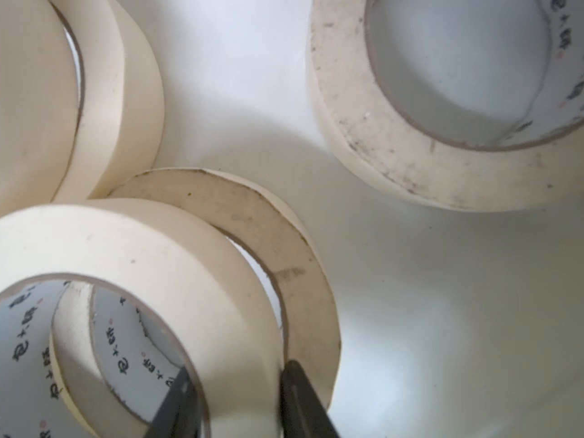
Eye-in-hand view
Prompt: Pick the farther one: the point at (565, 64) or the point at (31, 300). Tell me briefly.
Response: The point at (565, 64), by depth.

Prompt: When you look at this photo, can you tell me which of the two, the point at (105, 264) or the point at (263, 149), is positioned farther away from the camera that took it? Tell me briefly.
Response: Probably the point at (263, 149).

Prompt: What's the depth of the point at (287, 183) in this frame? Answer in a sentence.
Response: It's roughly 14.5 centimetres from the lens.

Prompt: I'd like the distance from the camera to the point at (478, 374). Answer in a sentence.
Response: The point at (478, 374) sits about 15.6 centimetres away.

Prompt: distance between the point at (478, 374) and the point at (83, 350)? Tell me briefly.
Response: Best guess: 17.2 centimetres.

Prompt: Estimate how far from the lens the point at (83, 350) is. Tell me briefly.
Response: About 11.4 centimetres from the camera.

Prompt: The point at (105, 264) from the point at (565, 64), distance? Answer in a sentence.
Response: The distance is about 17.3 centimetres.

